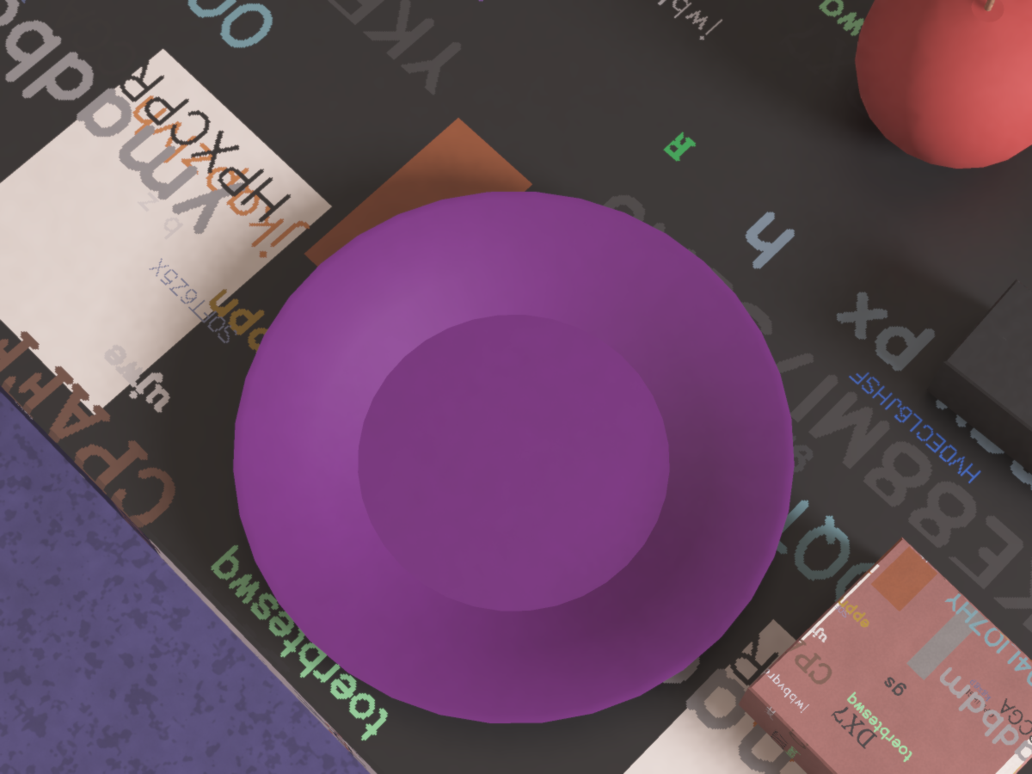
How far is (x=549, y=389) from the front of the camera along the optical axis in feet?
2.289

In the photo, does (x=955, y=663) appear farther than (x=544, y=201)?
No

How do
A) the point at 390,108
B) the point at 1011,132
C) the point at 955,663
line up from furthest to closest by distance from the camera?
the point at 390,108
the point at 1011,132
the point at 955,663

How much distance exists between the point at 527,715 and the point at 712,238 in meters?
0.197

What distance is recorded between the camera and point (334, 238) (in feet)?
2.371

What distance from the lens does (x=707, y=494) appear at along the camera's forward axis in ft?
2.224

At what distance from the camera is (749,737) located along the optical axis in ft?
2.160

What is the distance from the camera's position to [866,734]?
62.9cm

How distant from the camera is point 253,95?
0.743 m

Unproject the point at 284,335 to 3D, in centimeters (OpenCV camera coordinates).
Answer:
(-8.3, -1.8, 68.8)

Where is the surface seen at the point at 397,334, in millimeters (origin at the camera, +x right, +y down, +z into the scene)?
(-43, -19, 702)

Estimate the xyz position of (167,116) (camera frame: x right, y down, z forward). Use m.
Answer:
(-0.134, -0.104, 0.740)

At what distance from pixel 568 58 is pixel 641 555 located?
7.98 inches

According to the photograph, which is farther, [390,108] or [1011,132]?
[390,108]

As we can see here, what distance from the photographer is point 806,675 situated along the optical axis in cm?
63.5

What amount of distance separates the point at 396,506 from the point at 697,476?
0.350 ft

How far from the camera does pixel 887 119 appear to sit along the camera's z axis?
0.698 m

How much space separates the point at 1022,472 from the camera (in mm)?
691

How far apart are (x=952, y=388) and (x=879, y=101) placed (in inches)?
4.21

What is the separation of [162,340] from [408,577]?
13.0 cm

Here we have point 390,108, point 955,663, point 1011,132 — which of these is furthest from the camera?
point 390,108

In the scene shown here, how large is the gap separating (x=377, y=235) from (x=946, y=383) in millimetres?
211
